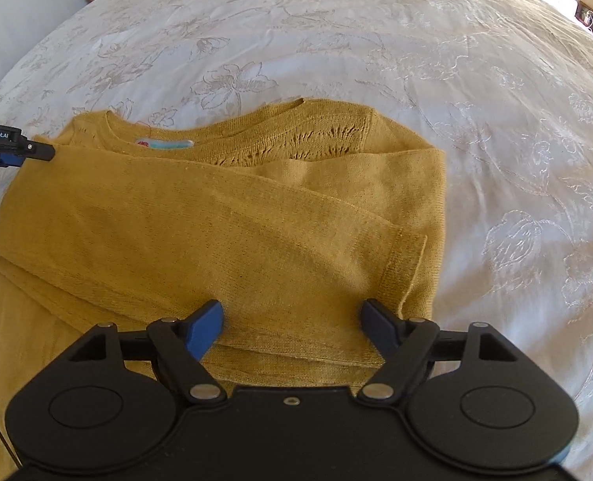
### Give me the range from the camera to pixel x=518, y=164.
~0.169 metres

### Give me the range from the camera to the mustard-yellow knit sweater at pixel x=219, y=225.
~0.161 metres

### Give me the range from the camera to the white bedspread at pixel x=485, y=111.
~0.192 metres

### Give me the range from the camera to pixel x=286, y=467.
~0.038 metres

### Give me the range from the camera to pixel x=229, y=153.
~0.188 metres

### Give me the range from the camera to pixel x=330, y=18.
~0.282 metres

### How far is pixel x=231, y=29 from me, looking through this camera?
~0.284 metres

